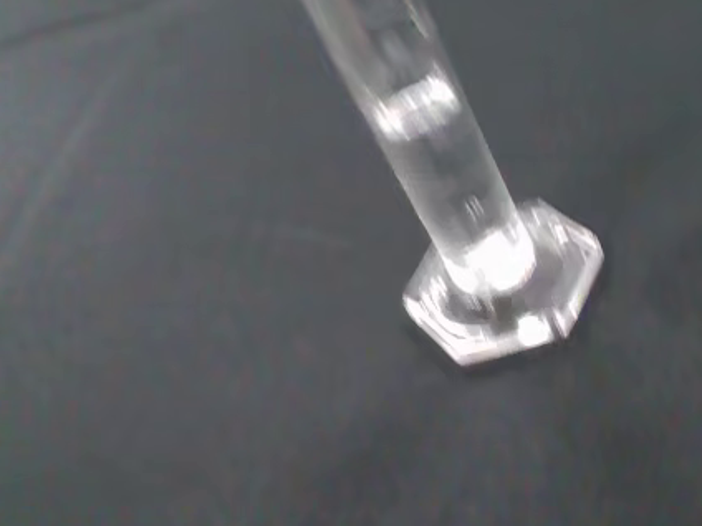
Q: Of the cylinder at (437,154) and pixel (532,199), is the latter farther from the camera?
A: yep
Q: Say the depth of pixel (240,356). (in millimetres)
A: 342
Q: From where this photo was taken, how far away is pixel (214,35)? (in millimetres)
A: 514
